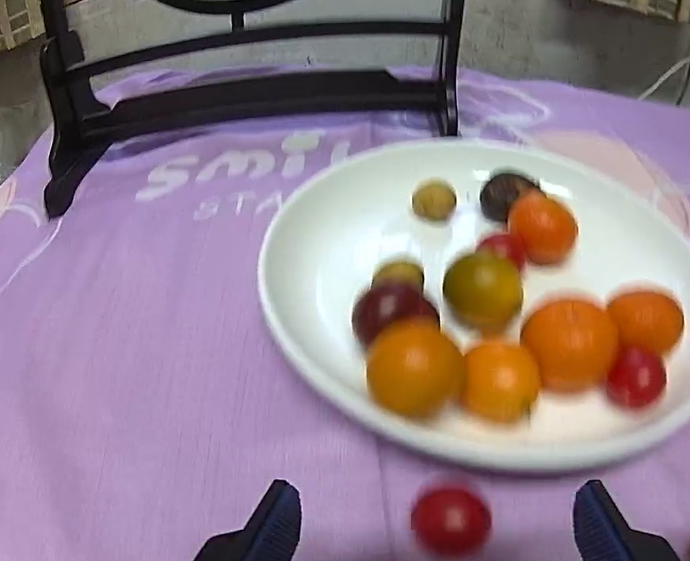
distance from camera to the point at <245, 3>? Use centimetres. Roughly 33.8 cm from the viewpoint.
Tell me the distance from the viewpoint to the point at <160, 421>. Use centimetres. The camera is 21.5 cm from the point at <160, 421>.
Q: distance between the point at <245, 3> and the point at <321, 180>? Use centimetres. Estimated: 17.6 cm.
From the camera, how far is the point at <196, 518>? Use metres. Around 0.179 m.
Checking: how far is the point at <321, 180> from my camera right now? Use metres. I'd say 0.304 m.
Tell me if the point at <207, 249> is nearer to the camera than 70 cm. yes
